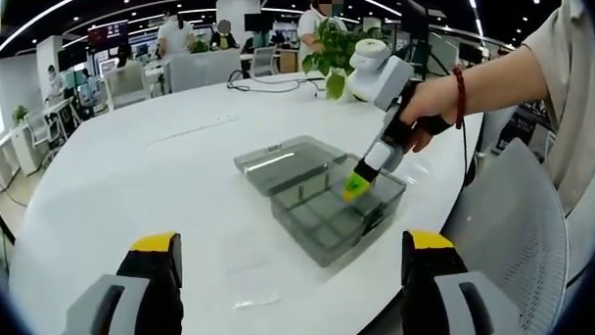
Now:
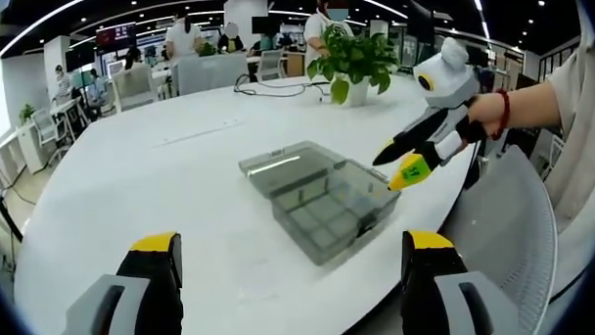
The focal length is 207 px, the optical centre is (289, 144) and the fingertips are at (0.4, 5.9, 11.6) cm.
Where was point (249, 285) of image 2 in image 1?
[248, 289]
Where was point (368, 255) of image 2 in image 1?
[374, 254]
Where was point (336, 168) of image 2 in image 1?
[336, 163]
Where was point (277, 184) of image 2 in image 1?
[276, 181]
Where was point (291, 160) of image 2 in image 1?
[288, 155]
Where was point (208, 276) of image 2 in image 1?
[206, 280]
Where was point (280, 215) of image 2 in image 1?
[280, 214]
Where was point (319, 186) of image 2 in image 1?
[319, 182]
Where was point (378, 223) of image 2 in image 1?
[383, 220]
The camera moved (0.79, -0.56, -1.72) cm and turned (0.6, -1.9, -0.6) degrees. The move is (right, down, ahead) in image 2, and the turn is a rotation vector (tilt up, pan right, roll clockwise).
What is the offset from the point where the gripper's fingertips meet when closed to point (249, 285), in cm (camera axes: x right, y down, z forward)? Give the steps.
Same point in image 1: (248, 289)
Lens distortion: too large to triangulate
Depth ≈ 19.2 cm
Right of the camera ≈ -4.7 cm
Down from the camera ≈ 16.1 cm
From the fingertips = (right, down, depth) - fingertips = (-4.7, 16.1, 19.2) - (0.4, 5.9, 11.6) = (-5.1, 10.2, 7.6) cm
Would closing now pinch that exact spot? no
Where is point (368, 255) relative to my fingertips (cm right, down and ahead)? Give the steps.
Same point in image 1: (374, 254)
Lens distortion: too large to triangulate
Depth ≈ 22.4 cm
Right of the camera ≈ 10.1 cm
Down from the camera ≈ 14.2 cm
From the fingertips = (right, down, depth) - fingertips = (10.1, 14.2, 22.4) - (0.4, 5.9, 11.6) = (9.7, 8.3, 10.8) cm
Would closing now pinch that exact spot? no
